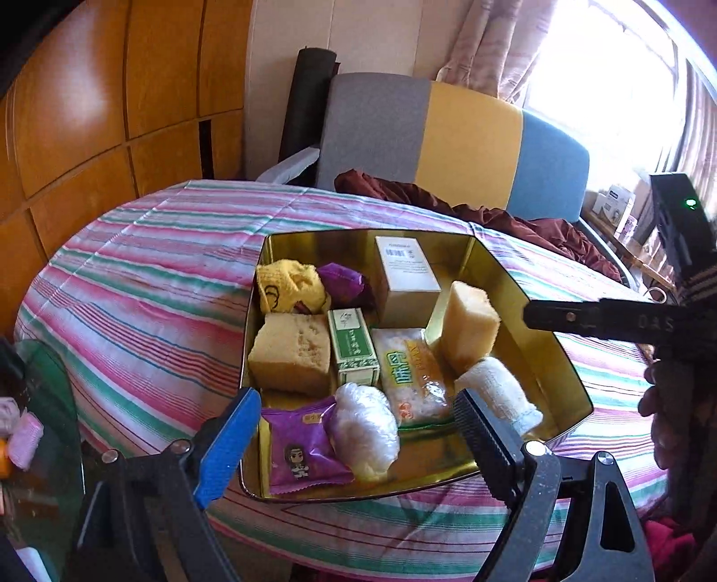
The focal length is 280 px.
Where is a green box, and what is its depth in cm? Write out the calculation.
Location: (352, 347)
Endpoints: (333, 350), (372, 345)
Size in pixels = sqrt((372 - 333)**2 + (350 - 345)**2) = 39 px
Physical size ~ 3.1 cm
Distance from the camera = focal length * physical size / size in pixels = 280 * 3.1 / 39 = 22.3 cm
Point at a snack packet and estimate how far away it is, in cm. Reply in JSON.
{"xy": [410, 376], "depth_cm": 20.8}
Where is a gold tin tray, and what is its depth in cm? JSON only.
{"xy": [553, 371], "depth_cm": 21.7}
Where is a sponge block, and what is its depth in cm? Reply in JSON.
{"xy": [291, 353], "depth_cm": 20.1}
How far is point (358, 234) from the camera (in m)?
0.324
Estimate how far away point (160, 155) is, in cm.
65.5
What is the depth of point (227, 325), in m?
0.262
